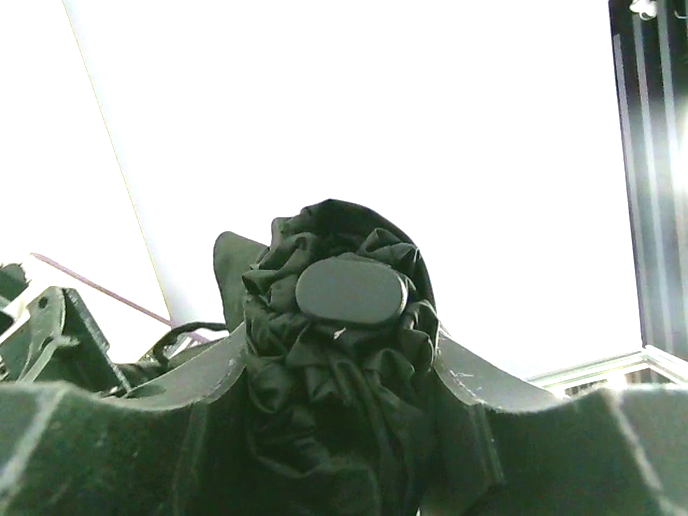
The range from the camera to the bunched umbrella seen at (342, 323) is 9.2 cm.
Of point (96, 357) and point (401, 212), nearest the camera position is point (96, 357).
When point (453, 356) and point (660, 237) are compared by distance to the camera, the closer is point (453, 356).
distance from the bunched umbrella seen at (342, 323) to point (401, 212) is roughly 71.8 cm
